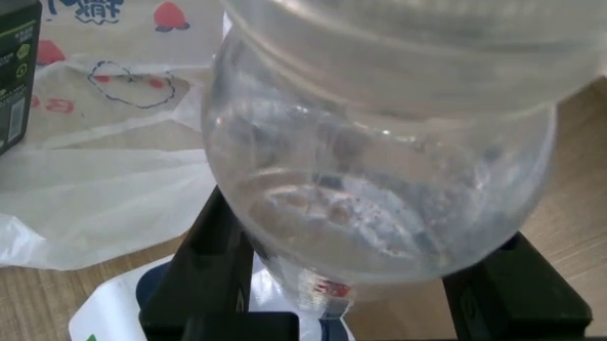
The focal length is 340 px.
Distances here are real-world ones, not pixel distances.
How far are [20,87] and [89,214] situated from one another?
79 mm

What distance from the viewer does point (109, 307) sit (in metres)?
0.146

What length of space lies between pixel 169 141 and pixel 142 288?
0.523 ft

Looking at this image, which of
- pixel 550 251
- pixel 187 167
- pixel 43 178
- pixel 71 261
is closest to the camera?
pixel 71 261

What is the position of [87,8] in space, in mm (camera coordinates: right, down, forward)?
(-170, -128, 265)

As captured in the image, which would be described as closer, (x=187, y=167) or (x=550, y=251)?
(x=187, y=167)

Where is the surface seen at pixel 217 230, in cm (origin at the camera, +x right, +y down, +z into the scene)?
(-2.1, 1.5, 8.4)

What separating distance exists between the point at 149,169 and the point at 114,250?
8.7 cm

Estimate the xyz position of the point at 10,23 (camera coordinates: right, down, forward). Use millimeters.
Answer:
(-131, -66, 151)

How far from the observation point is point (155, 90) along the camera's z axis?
1.020 feet

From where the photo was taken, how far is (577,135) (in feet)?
1.037

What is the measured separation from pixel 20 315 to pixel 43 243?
0.166 ft

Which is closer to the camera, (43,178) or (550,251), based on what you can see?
(43,178)

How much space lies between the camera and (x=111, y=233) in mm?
181

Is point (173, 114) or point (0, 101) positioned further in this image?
point (173, 114)

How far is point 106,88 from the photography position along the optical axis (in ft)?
0.923

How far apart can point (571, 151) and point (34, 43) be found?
42.7 cm

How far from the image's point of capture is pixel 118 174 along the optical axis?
235 millimetres

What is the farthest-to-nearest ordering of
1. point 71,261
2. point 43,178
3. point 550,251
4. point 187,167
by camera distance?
point 550,251
point 187,167
point 43,178
point 71,261

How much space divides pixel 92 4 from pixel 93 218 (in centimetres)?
18.6

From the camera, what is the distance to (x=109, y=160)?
24.1 centimetres

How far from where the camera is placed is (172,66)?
1.057ft

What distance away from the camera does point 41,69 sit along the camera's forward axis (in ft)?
0.833
